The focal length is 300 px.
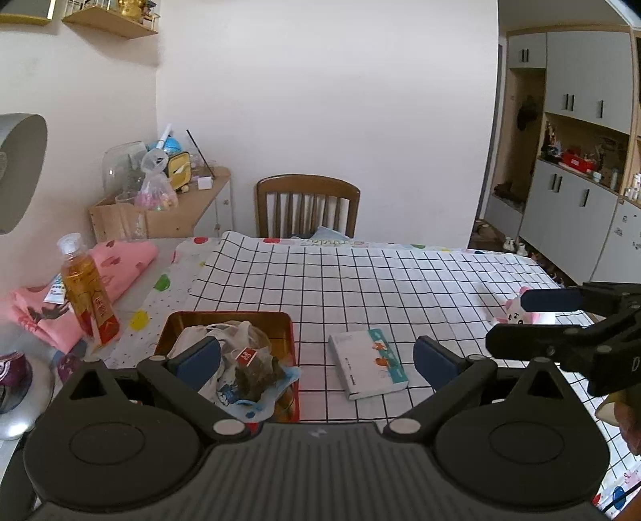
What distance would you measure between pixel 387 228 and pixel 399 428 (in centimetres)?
149.3

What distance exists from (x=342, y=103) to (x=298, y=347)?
1.115m

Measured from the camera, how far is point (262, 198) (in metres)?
1.288

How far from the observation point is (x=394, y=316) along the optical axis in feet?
1.734

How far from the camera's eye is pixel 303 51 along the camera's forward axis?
40.99 inches

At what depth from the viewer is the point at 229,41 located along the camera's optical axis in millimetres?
979

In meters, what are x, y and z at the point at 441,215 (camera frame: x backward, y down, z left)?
(-1.480, -0.273, -0.655)

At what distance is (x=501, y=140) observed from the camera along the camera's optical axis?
8.552 feet

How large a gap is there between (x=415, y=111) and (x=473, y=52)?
18.98 inches

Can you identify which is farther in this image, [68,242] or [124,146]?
[124,146]

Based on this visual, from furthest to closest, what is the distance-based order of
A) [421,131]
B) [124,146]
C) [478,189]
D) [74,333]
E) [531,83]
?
[531,83] > [478,189] > [421,131] > [124,146] > [74,333]

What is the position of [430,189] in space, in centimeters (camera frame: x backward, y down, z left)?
(-140.4, -39.1, -56.4)

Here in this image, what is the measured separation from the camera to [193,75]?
1.039m

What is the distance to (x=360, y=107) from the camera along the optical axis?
118.8 cm

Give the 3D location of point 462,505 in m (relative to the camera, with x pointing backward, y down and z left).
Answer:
(-0.035, 0.042, -0.025)

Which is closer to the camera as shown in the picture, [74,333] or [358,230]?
[74,333]

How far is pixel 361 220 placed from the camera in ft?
4.806

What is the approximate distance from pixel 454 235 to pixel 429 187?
337 millimetres

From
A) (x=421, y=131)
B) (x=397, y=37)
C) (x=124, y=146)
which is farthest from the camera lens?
(x=421, y=131)

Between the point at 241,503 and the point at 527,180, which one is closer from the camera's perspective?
the point at 241,503

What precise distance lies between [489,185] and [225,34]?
3000 mm

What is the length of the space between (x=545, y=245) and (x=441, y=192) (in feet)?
5.151

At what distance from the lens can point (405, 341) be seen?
1.545 feet
